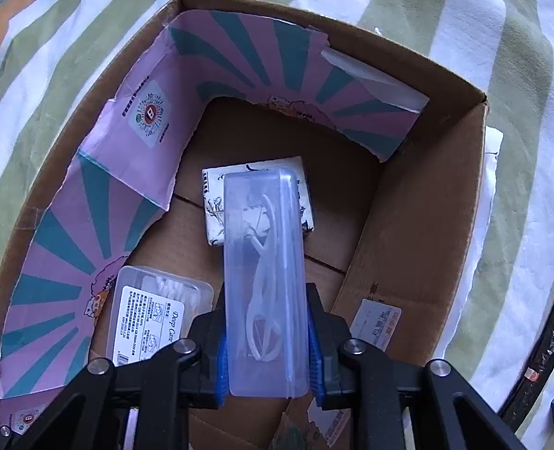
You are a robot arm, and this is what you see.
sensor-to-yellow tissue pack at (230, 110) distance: no yellow tissue pack visible
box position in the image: (406, 228)
